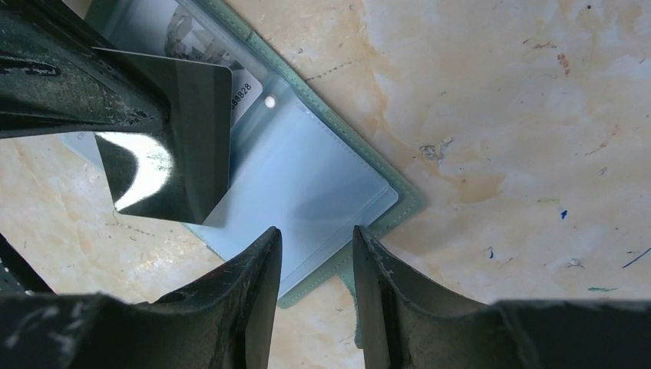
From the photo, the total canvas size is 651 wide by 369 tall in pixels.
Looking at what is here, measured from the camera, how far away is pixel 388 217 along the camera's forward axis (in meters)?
0.150

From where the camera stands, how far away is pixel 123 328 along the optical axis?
3.5 cm

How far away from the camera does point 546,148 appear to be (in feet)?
0.431

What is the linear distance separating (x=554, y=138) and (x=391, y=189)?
0.066 m

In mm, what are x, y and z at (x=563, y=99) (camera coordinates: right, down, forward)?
(90, -33, 124)

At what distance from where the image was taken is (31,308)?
0.106 feet

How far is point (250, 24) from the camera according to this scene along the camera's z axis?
0.134m

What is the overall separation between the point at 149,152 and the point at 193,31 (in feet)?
0.170

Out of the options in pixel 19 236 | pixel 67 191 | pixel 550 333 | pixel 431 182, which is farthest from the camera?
pixel 19 236

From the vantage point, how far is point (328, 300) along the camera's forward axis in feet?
0.604

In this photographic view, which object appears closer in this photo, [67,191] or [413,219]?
[413,219]

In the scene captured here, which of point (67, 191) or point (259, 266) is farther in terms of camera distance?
point (67, 191)

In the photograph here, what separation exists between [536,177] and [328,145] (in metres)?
0.087

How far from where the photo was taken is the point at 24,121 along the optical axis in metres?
0.112

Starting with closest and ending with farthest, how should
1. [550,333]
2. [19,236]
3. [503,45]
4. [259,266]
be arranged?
[550,333] < [259,266] < [503,45] < [19,236]

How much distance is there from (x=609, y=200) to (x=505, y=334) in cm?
14.3

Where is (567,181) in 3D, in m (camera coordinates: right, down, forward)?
(0.099, -0.002, 0.135)

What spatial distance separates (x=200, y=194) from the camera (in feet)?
0.496

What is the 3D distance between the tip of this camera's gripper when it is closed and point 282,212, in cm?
1.9

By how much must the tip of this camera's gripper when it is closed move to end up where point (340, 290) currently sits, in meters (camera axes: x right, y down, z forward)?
(0.012, 0.035, 0.031)

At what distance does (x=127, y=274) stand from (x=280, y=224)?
0.393ft

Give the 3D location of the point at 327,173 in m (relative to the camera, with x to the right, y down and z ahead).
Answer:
(0.001, -0.006, 0.144)

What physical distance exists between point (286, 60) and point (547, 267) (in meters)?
0.149

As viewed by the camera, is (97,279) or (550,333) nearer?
(550,333)

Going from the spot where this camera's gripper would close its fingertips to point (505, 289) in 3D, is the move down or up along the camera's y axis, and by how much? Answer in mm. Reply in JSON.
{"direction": "down", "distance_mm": 29}

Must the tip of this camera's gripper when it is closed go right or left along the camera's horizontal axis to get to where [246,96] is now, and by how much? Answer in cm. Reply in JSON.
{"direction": "left", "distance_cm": 2.8}

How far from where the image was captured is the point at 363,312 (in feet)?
0.350
